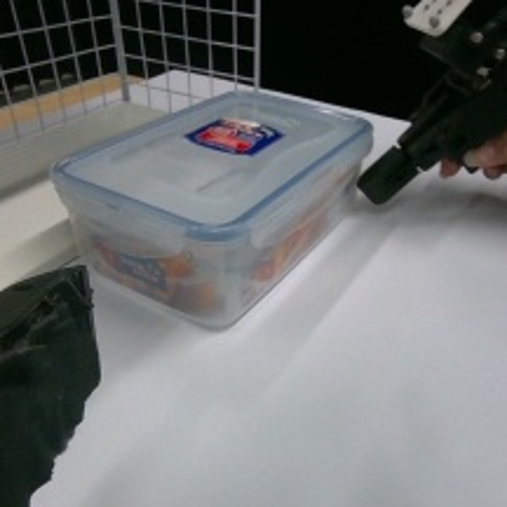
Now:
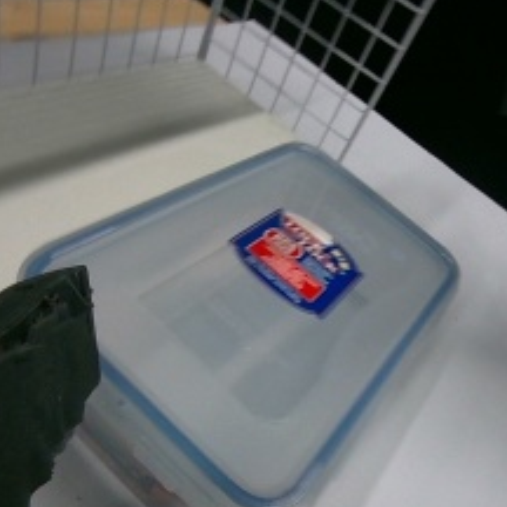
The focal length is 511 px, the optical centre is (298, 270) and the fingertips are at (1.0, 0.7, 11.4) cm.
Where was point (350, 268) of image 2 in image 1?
[274, 133]
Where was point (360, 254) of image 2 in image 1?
[282, 127]
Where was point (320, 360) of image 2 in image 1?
[255, 172]
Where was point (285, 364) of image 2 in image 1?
[228, 177]
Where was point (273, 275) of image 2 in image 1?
[216, 144]
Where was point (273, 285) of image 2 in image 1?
[216, 148]
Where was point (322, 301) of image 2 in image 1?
[253, 149]
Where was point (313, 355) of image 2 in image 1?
[249, 171]
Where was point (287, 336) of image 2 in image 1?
[229, 166]
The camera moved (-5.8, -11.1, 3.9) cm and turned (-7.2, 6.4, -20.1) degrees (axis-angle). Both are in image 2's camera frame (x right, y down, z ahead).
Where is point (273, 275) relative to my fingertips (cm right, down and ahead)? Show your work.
Match in image 1: (216, 144)
Lens distortion: small
Without the rotation = (216, 144) rotated by (7.2, -6.4, 20.1) degrees = (216, 39)
Disparity in y = 39 − 275 = -236 px
Pixels from centre = 39 − 270 = -231 px
Depth = (focal length × move down − pixels from centre × move ahead) ÷ disparity = (511 × (-11.1) − (-231) × 3.9) ÷ (-236) = (-5672.1 − (-900.9)) ÷ (-236) = -4771.2 ÷ (-236) = 20.2 cm
Right of the camera = (x − centre x) × depth ÷ focal length = (273 − 298) × 20.2 ÷ 511 = -1.0 cm
Down from the camera = (y − centre y) × depth ÷ focal length = (275 − 270) × 20.2 ÷ 511 = 0.2 cm
Offset = (right, down, depth) − fingertips = (-1.0, 0.2, 20.2) − (1.0, 0.7, 11.4) = (-2.0, -0.5, 8.8) cm
Would the fingertips close on that exact spot? no
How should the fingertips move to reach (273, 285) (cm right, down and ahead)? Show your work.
Match in image 1: (216, 148)
Lens distortion: small
Without the rotation = (216, 148) rotated by (7.2, -6.4, 20.1) degrees = (215, 43)
Disparity in y = 43 − 285 = -242 px
Pixels from centre = 43 − 270 = -227 px
Depth = (focal length × move down − pixels from centre × move ahead) ÷ disparity = (511 × (-11.1) − (-227) × 3.9) ÷ (-242) = (-5672.1 − (-885.3)) ÷ (-242) = -4786.8 ÷ (-242) = 19.8 cm
Right of the camera = (x − centre x) × depth ÷ focal length = (273 − 298) × 19.8 ÷ 511 = -1.0 cm
Down from the camera = (y − centre y) × depth ÷ focal length = (285 − 270) × 19.8 ÷ 511 = 0.6 cm
Offset = (right, down, depth) − fingertips = (-1.0, 0.6, 19.8) − (1.0, 0.7, 11.4) = (-2.0, -0.1, 8.4) cm
Would the fingertips close on that exact spot? no
